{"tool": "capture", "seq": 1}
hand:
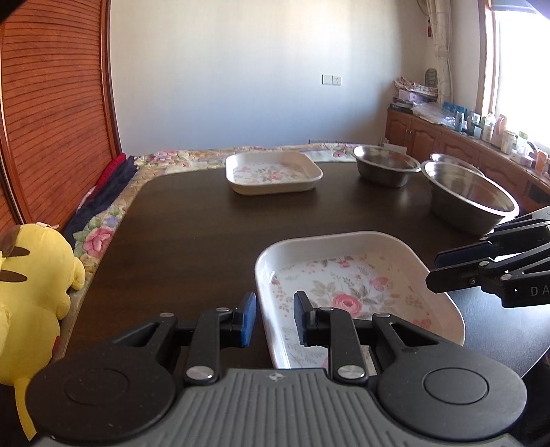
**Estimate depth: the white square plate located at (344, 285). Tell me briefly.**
I'd estimate 0.19 metres.

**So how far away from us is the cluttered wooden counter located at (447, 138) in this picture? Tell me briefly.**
Depth: 1.39 metres.

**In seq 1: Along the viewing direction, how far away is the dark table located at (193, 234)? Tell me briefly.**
Looks like 0.29 metres.

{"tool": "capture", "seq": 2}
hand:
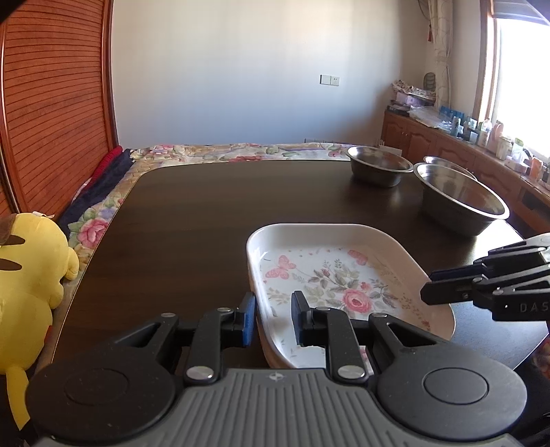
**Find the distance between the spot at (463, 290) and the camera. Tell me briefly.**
It's 0.15 metres away.

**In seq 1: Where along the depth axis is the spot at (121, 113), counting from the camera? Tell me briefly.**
Its depth is about 1.69 metres.

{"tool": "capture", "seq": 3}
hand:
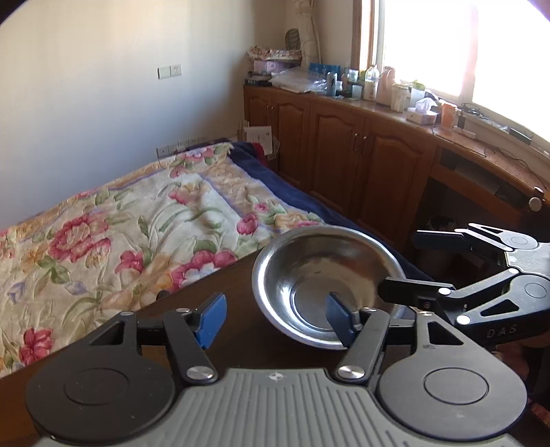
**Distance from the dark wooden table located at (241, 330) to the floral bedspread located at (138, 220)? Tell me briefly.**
Around 0.74 metres, point to point.

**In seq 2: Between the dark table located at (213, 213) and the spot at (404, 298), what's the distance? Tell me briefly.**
Somewhere around 0.24 metres.

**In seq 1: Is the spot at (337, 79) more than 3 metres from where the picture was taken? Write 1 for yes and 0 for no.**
0

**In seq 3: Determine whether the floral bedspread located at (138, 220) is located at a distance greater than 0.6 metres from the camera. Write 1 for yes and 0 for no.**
1

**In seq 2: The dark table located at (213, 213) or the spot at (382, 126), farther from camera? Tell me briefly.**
The spot at (382, 126) sits farther back.

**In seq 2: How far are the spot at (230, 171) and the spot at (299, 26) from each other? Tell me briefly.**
The distance is about 1.96 metres.

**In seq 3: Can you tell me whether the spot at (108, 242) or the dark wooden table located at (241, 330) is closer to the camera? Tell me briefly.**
The closer one is the dark wooden table located at (241, 330).

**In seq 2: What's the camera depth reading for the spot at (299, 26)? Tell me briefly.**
Close to 1.53 metres.

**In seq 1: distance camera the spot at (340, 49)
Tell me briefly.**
Its depth is about 1.67 metres.

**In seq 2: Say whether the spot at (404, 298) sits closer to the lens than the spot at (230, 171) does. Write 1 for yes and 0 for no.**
1

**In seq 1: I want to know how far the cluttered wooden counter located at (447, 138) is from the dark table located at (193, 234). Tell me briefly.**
About 1.82 metres apart.

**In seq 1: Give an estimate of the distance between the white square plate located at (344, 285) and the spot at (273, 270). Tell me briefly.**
0.05 metres

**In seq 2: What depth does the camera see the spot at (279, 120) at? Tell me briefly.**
Estimated at 2.01 metres.

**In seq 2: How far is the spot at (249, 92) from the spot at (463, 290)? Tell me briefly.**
About 2.11 metres.

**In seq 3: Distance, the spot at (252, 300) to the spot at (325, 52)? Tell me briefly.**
Roughly 1.88 metres.

